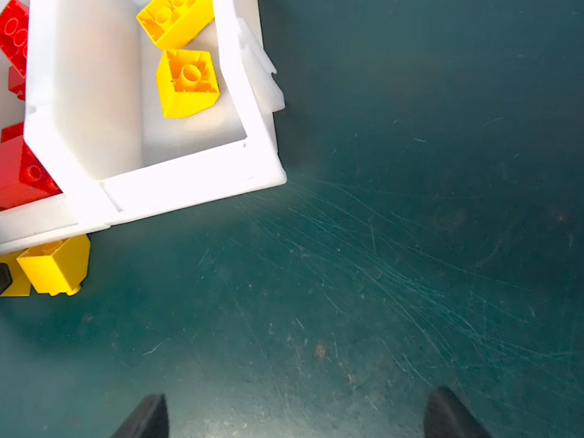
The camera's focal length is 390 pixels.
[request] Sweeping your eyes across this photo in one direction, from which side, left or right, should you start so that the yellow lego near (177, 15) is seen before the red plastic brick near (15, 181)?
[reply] right
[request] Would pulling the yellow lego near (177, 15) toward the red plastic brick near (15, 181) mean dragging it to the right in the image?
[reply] no
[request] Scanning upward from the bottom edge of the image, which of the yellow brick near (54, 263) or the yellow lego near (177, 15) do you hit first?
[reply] the yellow brick
